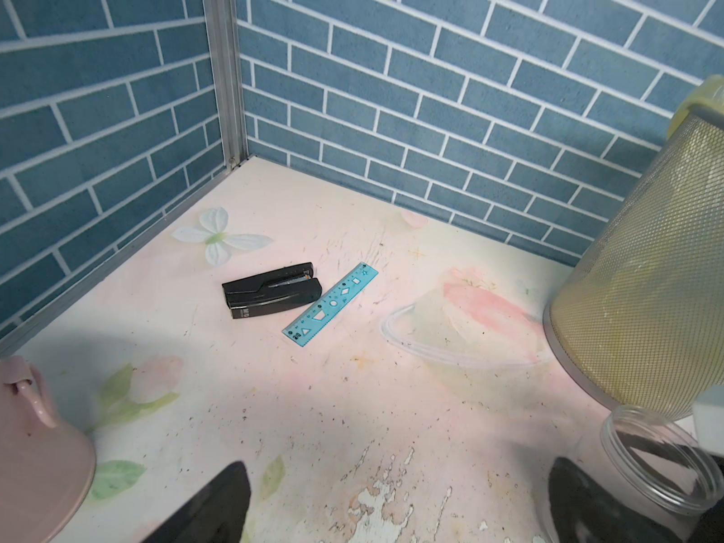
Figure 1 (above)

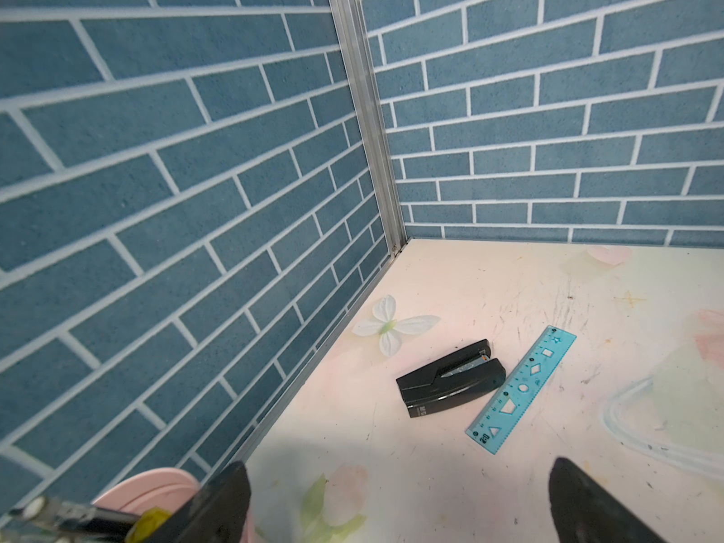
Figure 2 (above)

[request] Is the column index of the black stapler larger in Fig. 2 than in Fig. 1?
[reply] yes
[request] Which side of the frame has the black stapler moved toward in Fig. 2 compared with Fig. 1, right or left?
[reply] right
